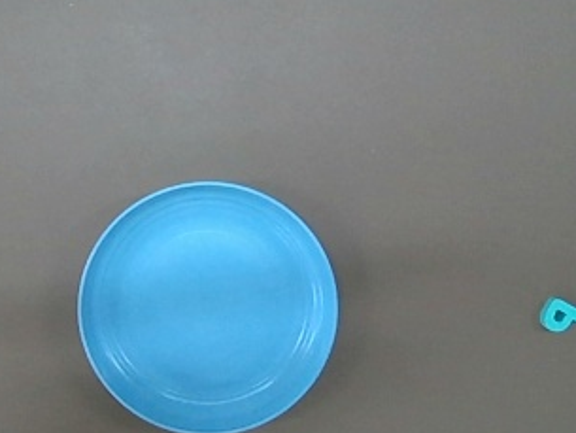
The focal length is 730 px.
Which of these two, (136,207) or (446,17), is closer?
(136,207)

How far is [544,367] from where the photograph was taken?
0.621 m

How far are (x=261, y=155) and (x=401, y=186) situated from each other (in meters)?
0.112

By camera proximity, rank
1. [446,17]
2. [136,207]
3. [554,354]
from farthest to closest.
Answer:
[554,354] > [446,17] > [136,207]

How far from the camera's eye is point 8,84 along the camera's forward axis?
542 millimetres

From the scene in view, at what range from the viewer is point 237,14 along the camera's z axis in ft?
1.837

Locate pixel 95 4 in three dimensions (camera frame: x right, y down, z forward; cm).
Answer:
(-14.8, -16.3, 54.4)

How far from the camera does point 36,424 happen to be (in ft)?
1.873

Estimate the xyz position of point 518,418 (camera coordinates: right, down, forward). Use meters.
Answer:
(0.184, 0.163, 0.622)

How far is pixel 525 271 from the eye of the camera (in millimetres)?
610

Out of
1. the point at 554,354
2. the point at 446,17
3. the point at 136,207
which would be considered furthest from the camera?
the point at 554,354

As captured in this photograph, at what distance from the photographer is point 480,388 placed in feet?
2.019

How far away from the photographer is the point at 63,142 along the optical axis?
1.810ft

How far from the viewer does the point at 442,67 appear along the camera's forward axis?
585mm

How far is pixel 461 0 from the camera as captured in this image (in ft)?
1.909

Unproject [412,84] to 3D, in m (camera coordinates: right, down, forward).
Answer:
(0.095, -0.103, 0.583)

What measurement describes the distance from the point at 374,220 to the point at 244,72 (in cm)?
15.4

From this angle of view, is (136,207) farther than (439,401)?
No

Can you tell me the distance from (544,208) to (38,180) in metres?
0.399

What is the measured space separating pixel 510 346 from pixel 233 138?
0.278 m

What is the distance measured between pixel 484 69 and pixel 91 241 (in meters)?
0.334

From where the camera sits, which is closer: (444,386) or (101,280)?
(101,280)

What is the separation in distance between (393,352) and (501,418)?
0.105 meters
